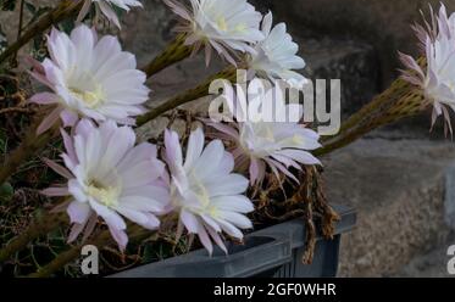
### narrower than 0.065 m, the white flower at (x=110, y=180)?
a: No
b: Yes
a

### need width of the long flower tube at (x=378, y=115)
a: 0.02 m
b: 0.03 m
b

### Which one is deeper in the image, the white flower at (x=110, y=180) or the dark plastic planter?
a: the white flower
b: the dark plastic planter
b

